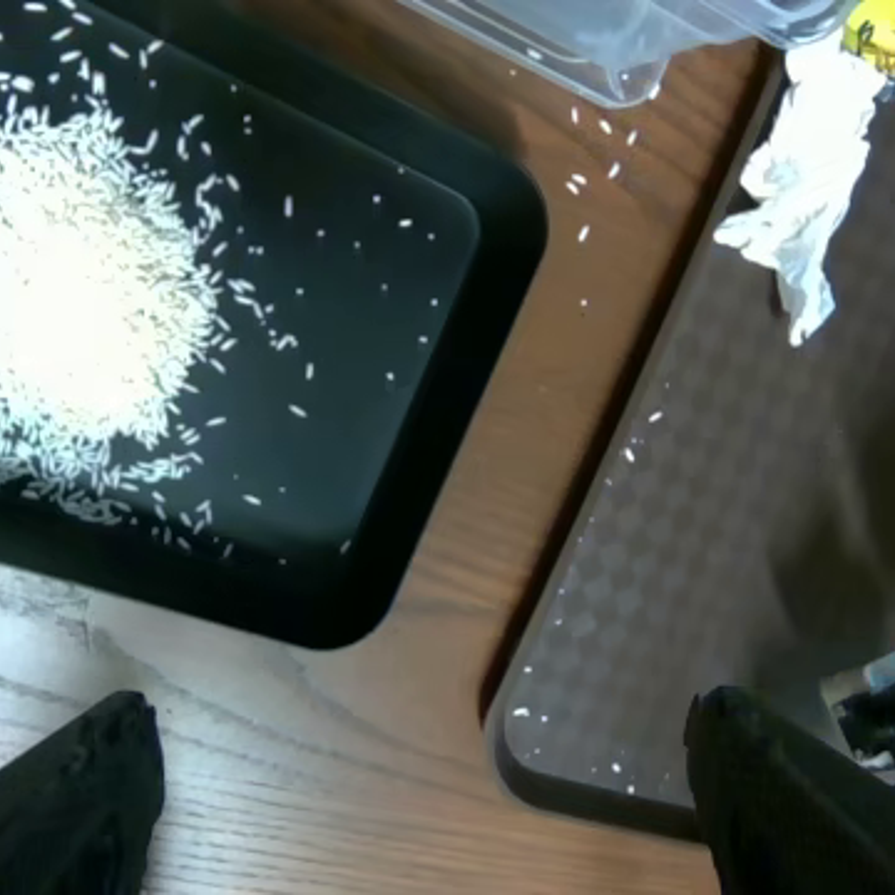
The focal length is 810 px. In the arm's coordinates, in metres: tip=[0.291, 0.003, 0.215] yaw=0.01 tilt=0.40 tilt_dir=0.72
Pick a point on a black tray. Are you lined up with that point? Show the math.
Black tray: pixel (403, 307)
Where the gripper would land: (234, 425)
Offset right in the image ≈ 0.065 m
Offset up in the image ≈ 0.043 m
Image right, in the arm's axes = (cos(yaw), sin(yaw)) = (cos(0.01), sin(0.01)) = (1.000, 0.010)
Image up, in the arm's axes = (-sin(yaw), cos(yaw)) = (-0.010, 1.000)
Move = offset right * image right + offset up * image up = 0.065 * (1.000, 0.010) + 0.043 * (-0.010, 1.000) = (0.065, 0.044) m
New position = tip + move = (0.291, 0.003) + (0.065, 0.044) = (0.356, 0.047) m
Distance to move = sqrt(0.065^2 + 0.044^2) = 0.078 m
Lined up (within 0.02 m)? 0.078 >= 0.02, so no
